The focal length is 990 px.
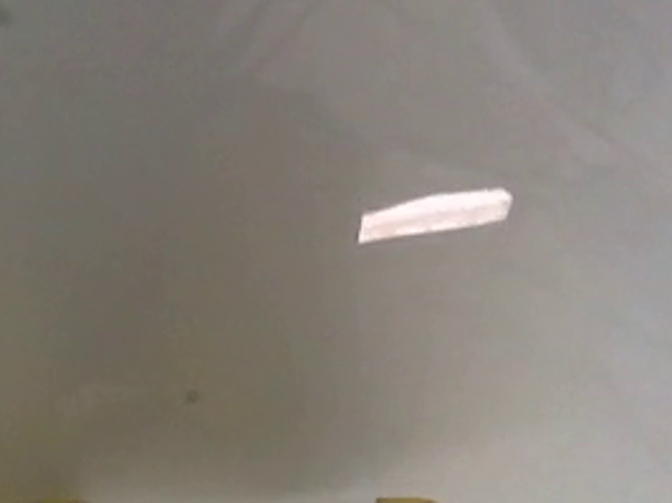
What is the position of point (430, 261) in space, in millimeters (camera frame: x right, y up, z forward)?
(9, -1, 96)

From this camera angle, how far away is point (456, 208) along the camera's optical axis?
94 mm

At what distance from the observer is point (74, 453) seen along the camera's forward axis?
9.2 cm

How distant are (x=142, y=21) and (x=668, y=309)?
0.207ft

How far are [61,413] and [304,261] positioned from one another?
0.026 m

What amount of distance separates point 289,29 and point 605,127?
0.033 m

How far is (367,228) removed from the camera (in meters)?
0.092

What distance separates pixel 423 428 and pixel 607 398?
21mm

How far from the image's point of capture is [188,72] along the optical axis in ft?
0.263

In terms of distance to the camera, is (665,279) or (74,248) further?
(665,279)

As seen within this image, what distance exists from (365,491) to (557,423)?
0.072 feet

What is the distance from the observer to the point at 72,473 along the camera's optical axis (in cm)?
9.3

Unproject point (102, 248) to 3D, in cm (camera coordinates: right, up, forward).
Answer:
(-2.0, 0.0, 8.4)

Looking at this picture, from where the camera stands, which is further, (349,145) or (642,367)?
(642,367)

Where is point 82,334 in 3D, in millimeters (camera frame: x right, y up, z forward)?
(-23, -7, 87)

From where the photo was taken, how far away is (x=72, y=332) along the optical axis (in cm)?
8.7

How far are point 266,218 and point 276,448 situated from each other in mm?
25

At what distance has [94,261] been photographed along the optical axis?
85 mm

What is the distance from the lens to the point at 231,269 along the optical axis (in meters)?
0.089

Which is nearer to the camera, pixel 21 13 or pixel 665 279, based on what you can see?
pixel 21 13

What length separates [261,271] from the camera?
9.0 centimetres
